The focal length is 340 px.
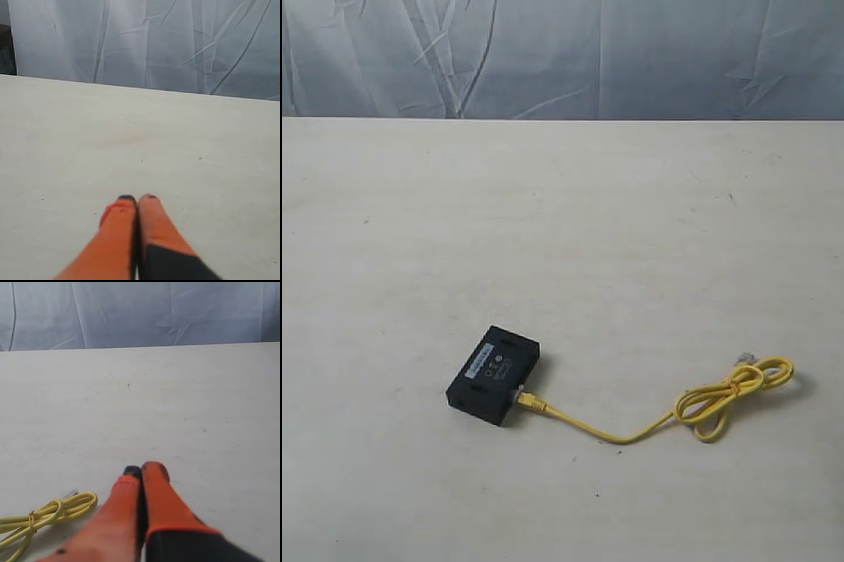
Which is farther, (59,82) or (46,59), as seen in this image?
(46,59)

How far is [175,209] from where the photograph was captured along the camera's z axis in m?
0.407

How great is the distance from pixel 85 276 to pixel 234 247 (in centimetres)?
32.6

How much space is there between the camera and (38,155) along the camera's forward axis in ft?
1.563

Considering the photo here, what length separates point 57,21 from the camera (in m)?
0.768

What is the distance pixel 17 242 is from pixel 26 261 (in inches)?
1.06

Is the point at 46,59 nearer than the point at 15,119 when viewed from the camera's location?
No

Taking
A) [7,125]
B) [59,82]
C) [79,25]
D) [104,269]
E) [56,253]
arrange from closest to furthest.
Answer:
[104,269], [56,253], [7,125], [59,82], [79,25]

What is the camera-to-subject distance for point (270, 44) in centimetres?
77.8

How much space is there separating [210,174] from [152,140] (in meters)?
0.105

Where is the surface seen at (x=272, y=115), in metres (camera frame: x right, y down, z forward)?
(0.245, -0.045, 0.642)

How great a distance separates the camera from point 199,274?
74 mm

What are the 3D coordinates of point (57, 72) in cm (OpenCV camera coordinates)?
(-19.8, -16.3, 82.5)

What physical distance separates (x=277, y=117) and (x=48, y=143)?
41.1 centimetres

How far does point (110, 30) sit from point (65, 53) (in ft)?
0.392

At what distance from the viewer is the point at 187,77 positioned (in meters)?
0.832

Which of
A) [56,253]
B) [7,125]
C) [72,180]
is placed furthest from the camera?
[7,125]

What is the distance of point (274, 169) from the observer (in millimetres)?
491

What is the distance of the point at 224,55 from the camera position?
800 millimetres

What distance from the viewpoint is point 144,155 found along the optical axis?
49.5 cm

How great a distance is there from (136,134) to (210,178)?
142 mm

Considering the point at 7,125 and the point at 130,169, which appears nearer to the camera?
the point at 130,169

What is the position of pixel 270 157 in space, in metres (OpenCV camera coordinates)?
(0.193, 0.026, 0.517)
